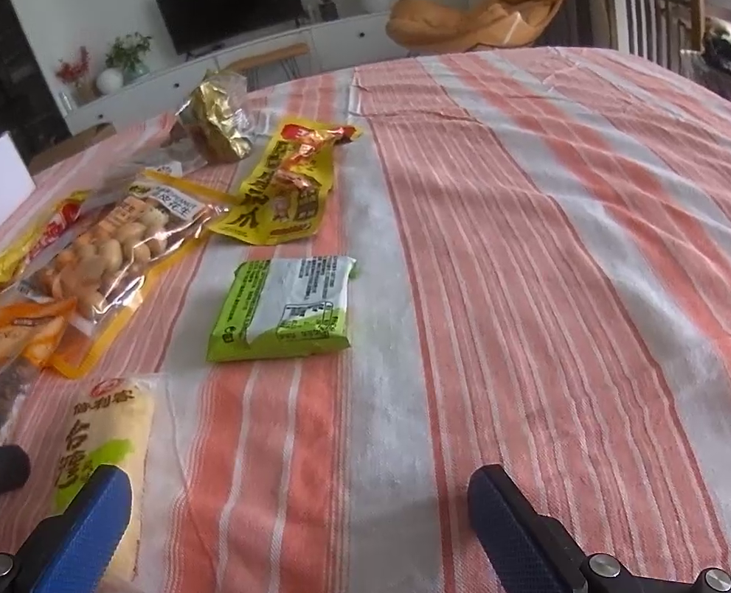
Does the camera see the point at x=496, y=541 from a shorter distance than the point at x=274, y=476? True or false?
true
Need depth of the point at x=159, y=456 from the camera. Use cm. Answer in a sentence.
It's about 14.0 cm away.
How far is the point at x=159, y=456 located from the point at x=274, y=476? Use cm. Tell me briefly.
Around 4.6 cm, point to point.
Is the point at x=161, y=55 nearer to the camera than the point at x=599, y=226, or the other way round? Tell me briefly.
Closer: the point at x=599, y=226
